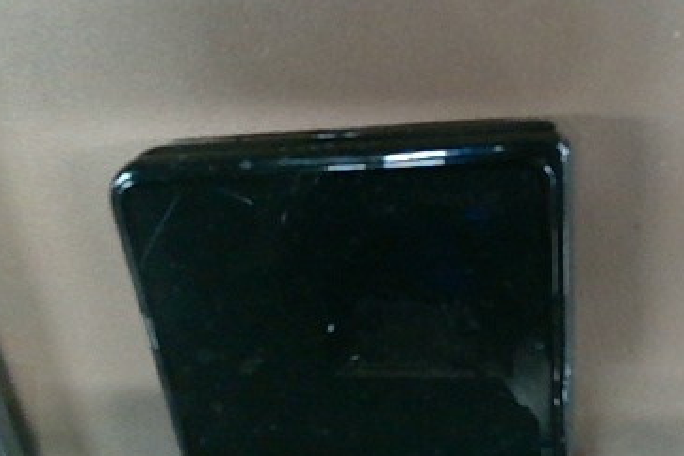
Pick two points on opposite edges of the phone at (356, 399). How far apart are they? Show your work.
Actual span ≈ 7.1 cm
Endpoints: (168, 401), (569, 397)
Apparent span = √((569 - 168)² + (401 - 397)²) = 401 px
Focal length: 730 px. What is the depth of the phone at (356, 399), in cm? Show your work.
Distance from the camera = focal length × actual span / apparent span = 730 × 7.1 / 401 = 12.9 cm
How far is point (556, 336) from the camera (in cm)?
12.1
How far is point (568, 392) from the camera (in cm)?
12.5
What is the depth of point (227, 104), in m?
0.120
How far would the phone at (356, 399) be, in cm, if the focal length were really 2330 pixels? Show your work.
Distance from the camera = focal length × actual span / apparent span = 2330 × 7.1 / 401 = 41.3 cm
